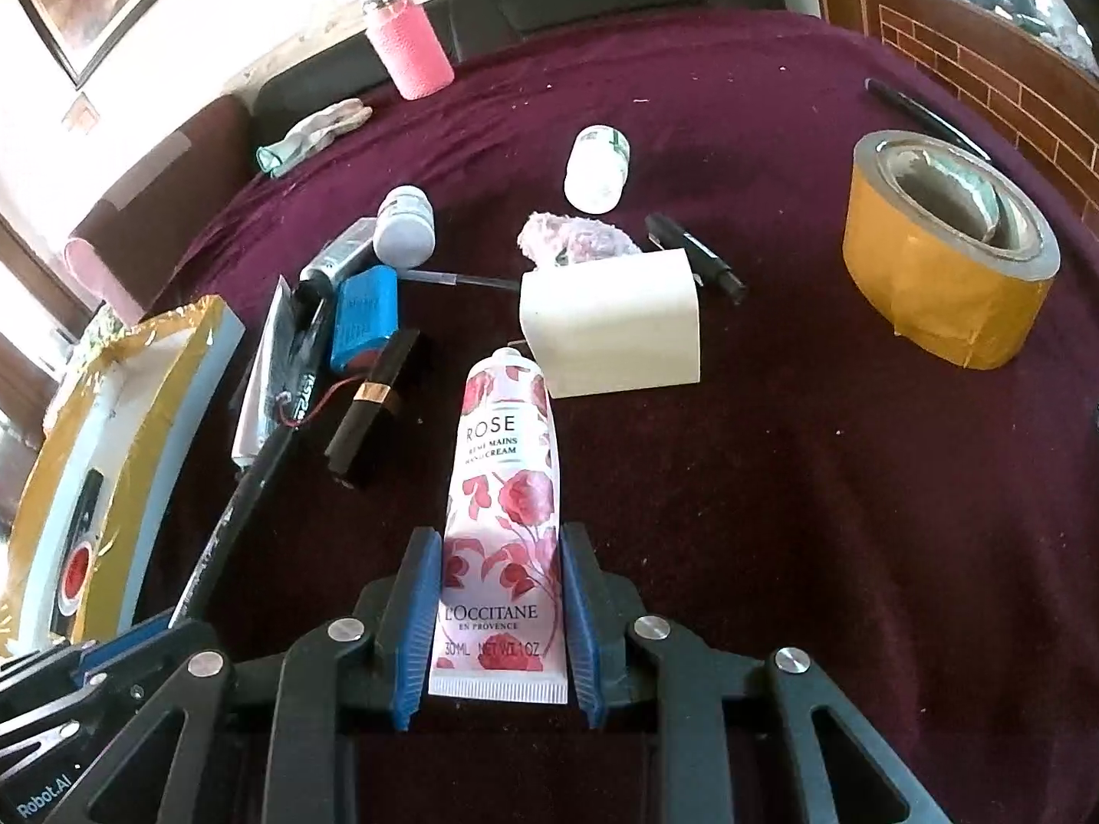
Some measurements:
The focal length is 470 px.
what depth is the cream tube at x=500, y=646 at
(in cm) Somewhere near 10.2cm.
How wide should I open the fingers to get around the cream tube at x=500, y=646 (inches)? Around 1.2in across.
